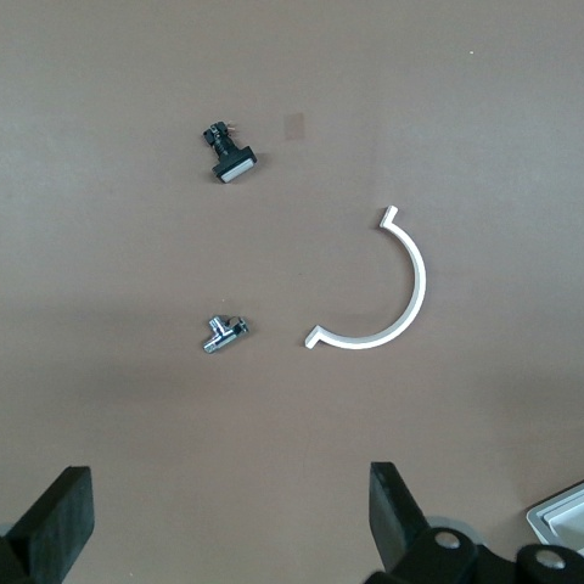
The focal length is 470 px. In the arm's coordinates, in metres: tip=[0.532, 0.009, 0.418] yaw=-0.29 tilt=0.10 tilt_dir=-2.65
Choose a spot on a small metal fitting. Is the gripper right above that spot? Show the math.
Small metal fitting: at (223, 332)
Spot straight below the gripper: (278, 294)
Gap right in the picture ≈ -0.067 m
Gap up in the picture ≈ -0.044 m
Picture right, in the arm's axes = (cos(yaw), sin(yaw)) = (cos(-0.29), sin(-0.29)) = (0.958, -0.286)
Picture up, in the arm's axes = (-sin(yaw), cos(yaw)) = (0.286, 0.958)
Move = gap right × picture right + gap up × picture up = -0.067 × (0.958, -0.286) + (-0.044) × (0.286, 0.958) = (-0.077, -0.023) m
Goal = tip + move = (0.532, 0.009) + (-0.077, -0.023) = (0.455, -0.014) m
Length of the move = √((-0.077)² + (-0.023)²) = 0.080 m
Lined up (within 0.02 m)? 0.080 ≥ 0.02, so no
